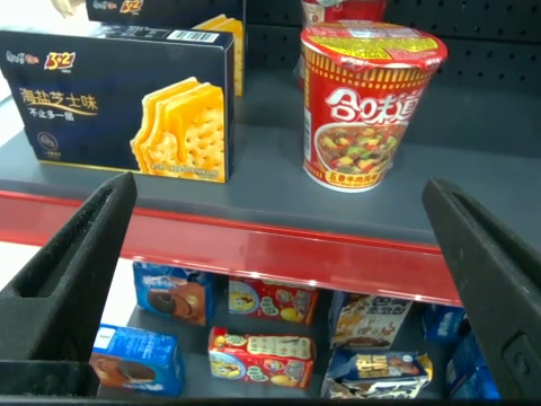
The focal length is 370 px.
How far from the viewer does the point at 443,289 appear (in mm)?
311

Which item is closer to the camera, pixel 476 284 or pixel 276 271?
pixel 476 284

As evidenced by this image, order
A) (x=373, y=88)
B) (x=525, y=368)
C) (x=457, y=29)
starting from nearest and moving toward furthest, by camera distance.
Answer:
(x=525, y=368)
(x=373, y=88)
(x=457, y=29)

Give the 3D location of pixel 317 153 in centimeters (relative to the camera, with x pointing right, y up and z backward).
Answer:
(4.1, 4.4, -33.2)

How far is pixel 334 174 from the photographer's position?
332 mm

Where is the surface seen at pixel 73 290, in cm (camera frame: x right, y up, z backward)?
(-4.4, -2.0, -8.0)

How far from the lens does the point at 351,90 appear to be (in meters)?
0.27

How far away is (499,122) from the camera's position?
457 millimetres

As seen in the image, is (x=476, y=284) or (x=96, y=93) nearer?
(x=476, y=284)

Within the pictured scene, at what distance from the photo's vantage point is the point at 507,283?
8.7cm

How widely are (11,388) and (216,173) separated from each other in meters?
0.28

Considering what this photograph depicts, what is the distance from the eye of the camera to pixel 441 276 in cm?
30.6

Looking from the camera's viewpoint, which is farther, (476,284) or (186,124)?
(186,124)

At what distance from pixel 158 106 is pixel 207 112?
1.72 inches

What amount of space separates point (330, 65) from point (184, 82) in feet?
0.38

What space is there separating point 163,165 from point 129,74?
0.08 metres

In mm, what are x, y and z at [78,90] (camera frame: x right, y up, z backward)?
(-169, 98, -313)

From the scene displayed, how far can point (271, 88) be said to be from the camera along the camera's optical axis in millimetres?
488

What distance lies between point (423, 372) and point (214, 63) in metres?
0.49

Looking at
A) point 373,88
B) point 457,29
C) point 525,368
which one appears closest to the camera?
point 525,368

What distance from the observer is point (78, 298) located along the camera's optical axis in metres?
0.08

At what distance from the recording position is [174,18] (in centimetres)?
37.7

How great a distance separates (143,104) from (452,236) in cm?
27.3
